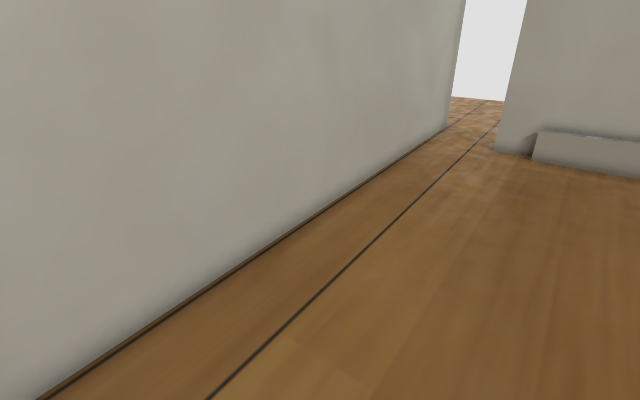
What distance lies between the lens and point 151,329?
0.419 metres

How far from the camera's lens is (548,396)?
337 millimetres

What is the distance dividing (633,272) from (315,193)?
508mm

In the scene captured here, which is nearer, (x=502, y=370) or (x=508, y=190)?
(x=502, y=370)

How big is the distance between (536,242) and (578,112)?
0.482 m

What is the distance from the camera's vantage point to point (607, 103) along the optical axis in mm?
808

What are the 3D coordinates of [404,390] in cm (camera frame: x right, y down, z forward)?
(8.5, 19.2, 34.5)

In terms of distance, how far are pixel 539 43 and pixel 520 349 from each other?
0.782 meters

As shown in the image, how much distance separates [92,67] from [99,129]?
5.5cm

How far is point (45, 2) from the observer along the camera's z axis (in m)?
0.270

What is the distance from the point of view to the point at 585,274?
50.1cm

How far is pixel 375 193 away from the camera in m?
0.751

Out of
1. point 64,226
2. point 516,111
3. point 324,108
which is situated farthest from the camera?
point 516,111

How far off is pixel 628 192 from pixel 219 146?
2.796ft

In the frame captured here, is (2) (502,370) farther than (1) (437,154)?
No

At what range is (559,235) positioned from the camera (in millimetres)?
593

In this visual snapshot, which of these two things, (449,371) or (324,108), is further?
(324,108)

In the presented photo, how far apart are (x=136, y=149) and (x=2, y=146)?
0.106 m

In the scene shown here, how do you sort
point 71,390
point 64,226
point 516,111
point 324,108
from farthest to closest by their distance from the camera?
point 516,111 → point 324,108 → point 71,390 → point 64,226

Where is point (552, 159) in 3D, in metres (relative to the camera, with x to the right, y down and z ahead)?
(0.604, -0.105, 0.890)

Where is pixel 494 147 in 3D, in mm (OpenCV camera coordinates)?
(504, -152, 990)

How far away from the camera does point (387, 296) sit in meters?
0.465

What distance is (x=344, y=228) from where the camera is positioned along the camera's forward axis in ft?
2.042
